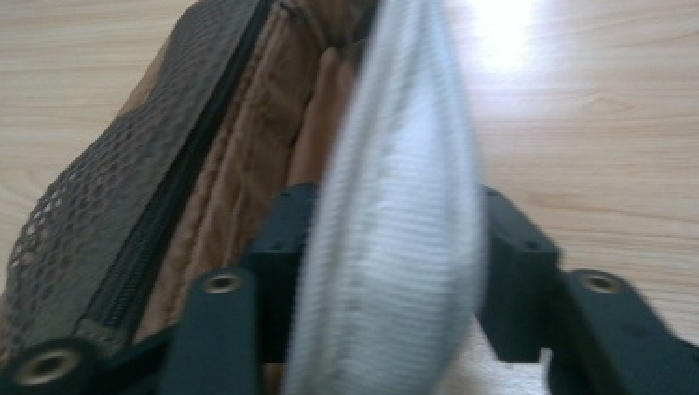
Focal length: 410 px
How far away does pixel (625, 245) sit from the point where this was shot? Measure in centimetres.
14.5 cm
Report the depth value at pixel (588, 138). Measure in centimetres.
17.8 cm
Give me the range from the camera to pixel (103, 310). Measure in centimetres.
9.7 cm
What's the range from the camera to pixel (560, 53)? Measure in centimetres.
21.9 cm
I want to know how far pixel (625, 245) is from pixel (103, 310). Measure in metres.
0.166 m
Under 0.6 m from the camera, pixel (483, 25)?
yep
